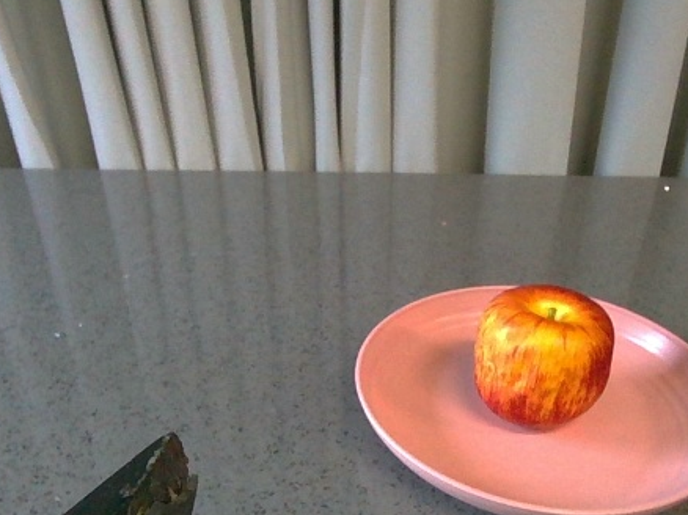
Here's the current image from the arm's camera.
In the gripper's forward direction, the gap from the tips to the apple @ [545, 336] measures 0.170 m.
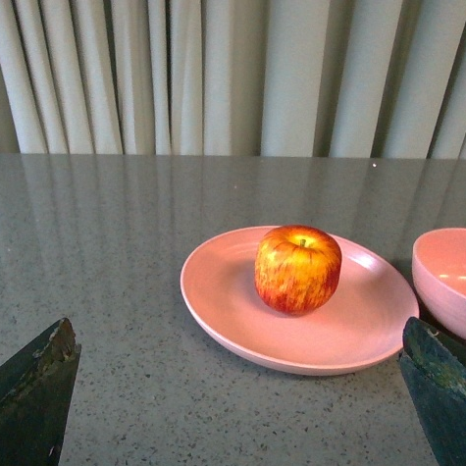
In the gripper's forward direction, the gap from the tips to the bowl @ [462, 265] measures 0.225 m.
